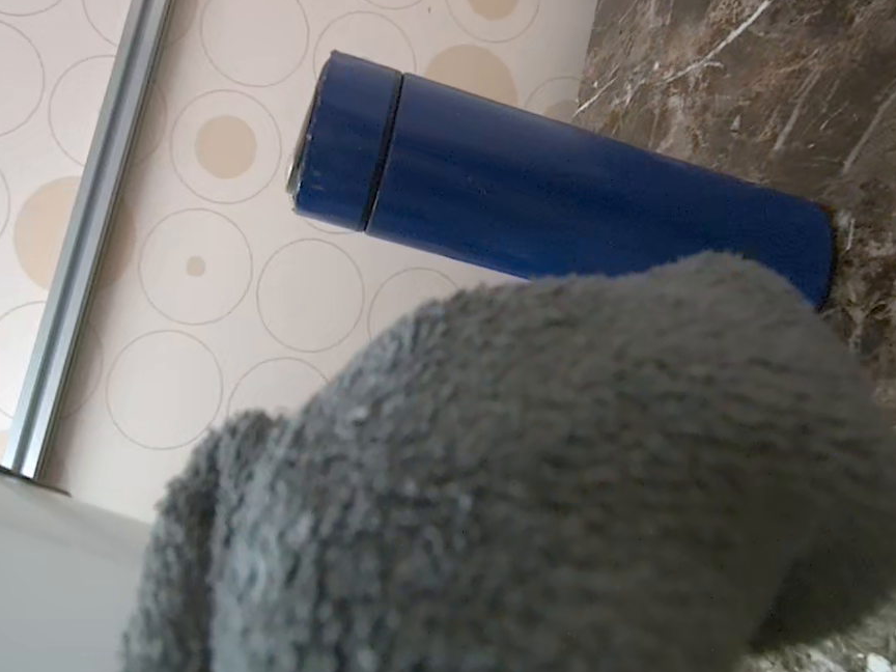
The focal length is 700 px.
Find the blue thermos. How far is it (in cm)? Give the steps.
Pixel: (568, 196)
Edge pixels: (302, 128), (829, 288)
Size in the image = √((829 − 302)² + (288 − 128)²) = 551 px
Real size ≈ 22.0 cm
Depth = focal length × real size ÷ size in the image = 700 × 22.0 ÷ 551 = 27.9 cm
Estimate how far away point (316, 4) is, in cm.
70.4
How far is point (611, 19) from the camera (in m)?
0.638
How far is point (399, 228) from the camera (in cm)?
27.2
